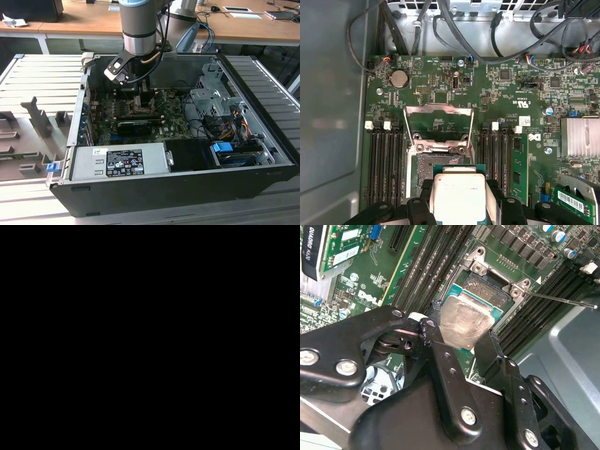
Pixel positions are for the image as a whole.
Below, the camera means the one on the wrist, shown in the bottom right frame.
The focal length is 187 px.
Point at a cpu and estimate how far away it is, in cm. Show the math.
Location: (464, 319)
Edges: (440, 306), (484, 332)
Apparent size = sqrt((484 - 440)^2 + (332 - 306)^2) = 51 px
True size ≈ 4.1 cm
Depth = focal length * true size / apparent size = 187 * 4.1 / 51 = 15.0 cm
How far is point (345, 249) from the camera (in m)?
0.121
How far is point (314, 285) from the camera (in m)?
0.175
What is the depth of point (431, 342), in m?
0.093
